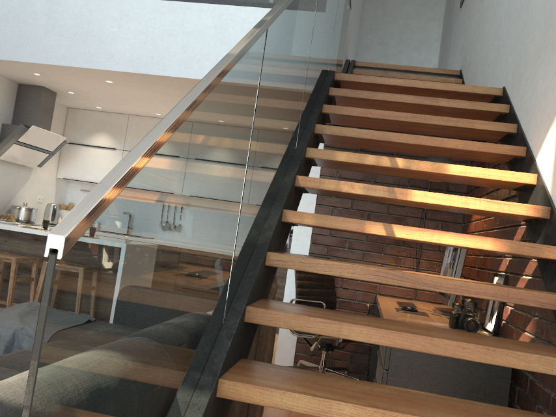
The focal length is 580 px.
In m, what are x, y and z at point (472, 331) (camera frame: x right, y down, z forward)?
(1.02, 0.64, 3.04)

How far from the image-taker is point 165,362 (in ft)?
4.09

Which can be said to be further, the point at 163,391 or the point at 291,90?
the point at 291,90

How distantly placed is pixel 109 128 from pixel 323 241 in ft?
12.7

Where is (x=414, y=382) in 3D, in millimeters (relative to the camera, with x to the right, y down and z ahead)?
(607, 774, 2601)

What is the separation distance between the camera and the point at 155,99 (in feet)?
20.7

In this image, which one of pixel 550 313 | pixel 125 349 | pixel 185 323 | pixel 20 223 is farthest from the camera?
pixel 20 223

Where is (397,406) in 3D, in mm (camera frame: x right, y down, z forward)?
(322, 535, 1574)

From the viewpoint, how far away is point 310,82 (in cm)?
303

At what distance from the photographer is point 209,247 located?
4.84 ft

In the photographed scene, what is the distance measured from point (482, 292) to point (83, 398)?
4.89ft

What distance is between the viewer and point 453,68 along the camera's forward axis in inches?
265

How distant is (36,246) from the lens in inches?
216

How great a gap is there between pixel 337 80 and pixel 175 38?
6.44 feet

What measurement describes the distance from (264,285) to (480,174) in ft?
4.14

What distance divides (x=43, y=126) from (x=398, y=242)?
4232 millimetres

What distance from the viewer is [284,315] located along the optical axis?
1828mm

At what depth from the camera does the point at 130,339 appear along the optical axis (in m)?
1.03

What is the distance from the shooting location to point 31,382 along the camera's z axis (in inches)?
28.9

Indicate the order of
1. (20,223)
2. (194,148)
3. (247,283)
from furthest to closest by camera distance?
(20,223) → (247,283) → (194,148)

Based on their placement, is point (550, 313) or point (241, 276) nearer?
point (241, 276)

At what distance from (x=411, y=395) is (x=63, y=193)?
6913 mm

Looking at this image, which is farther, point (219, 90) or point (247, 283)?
point (247, 283)
